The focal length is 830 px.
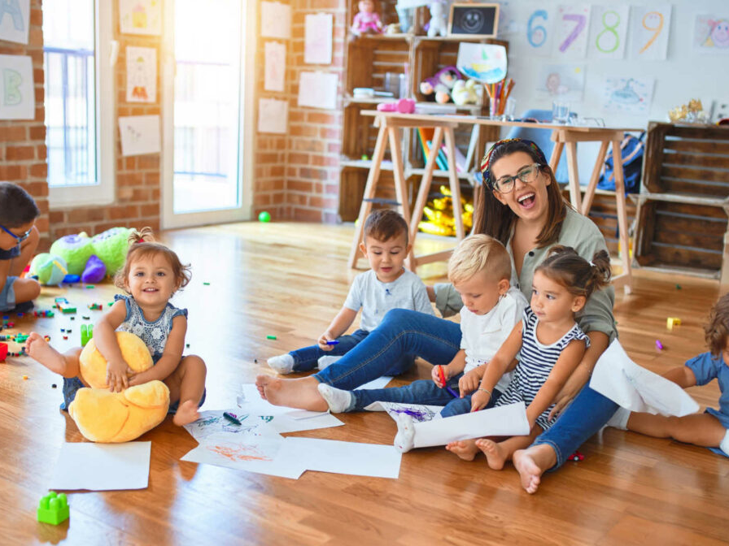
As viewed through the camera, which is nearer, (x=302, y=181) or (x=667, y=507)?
(x=667, y=507)

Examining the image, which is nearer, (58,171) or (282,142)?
(58,171)

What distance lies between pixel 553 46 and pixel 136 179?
2.45m

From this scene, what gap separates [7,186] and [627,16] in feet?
10.9

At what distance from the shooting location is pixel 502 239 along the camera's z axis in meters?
2.21

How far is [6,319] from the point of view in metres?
2.79

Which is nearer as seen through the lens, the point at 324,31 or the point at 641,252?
the point at 641,252

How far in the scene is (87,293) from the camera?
3240 mm

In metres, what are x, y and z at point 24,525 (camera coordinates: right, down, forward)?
(-0.58, 0.43, 1.44)

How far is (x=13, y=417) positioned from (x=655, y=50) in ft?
12.3

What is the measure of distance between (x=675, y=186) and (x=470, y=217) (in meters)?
1.14

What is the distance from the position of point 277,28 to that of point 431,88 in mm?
1139

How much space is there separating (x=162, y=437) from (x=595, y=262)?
3.51 feet

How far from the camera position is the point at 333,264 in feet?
13.4

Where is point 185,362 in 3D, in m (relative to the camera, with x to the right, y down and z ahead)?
(-0.42, 0.21, 1.96)

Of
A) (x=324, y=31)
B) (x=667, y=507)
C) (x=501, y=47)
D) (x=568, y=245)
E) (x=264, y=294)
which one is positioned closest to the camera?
(x=667, y=507)

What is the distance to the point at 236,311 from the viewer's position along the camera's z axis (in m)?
3.06

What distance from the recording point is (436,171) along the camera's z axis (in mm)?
4716

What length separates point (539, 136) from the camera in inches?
181

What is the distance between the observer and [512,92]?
4.86 meters

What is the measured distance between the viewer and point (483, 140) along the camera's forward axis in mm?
4684

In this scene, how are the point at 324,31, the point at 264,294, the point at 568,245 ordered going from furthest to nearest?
the point at 324,31, the point at 264,294, the point at 568,245

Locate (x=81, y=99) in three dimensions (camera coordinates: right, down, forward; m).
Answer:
(-1.46, -0.90, 4.32)
